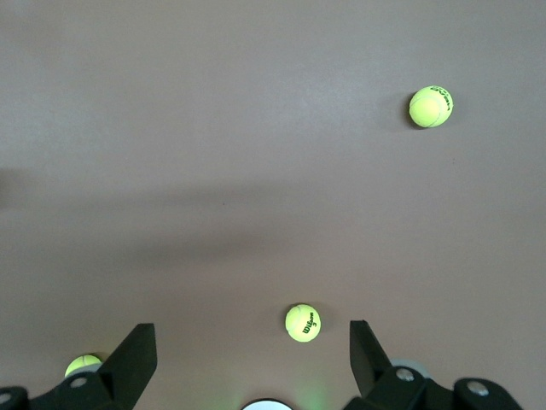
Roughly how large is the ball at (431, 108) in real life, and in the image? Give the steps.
True span ≈ 6.6 cm
Endpoints: (422, 89), (440, 124)
Span in pixels = √((440 - 422)² + (124 - 89)²) = 39 px
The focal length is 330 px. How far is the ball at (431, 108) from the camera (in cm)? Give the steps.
Distance from the camera = focal length · true span / span in pixels = 330 · 6.6 / 39 = 55.8 cm
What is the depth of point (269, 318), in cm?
67.4
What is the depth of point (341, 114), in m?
0.589
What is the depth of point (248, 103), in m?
0.588
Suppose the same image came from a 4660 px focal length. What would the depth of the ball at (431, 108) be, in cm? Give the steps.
Distance from the camera = focal length · true span / span in pixels = 4660 · 6.6 / 39 = 788.6 cm
